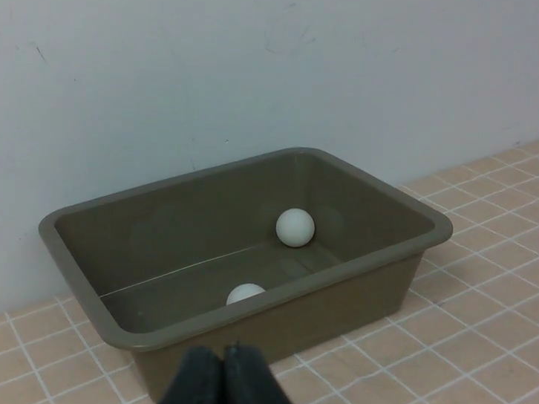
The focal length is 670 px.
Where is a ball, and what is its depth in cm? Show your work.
Position in the image: (295, 222)
Edges: (275, 227), (314, 227)
Apparent size = 314 - 275 = 39 px
Real size ≈ 3.9 cm
Depth = focal length · real size / apparent size = 670 · 3.9 / 39 = 67.0 cm
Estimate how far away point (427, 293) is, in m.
0.618
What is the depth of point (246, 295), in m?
0.568
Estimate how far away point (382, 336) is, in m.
0.569
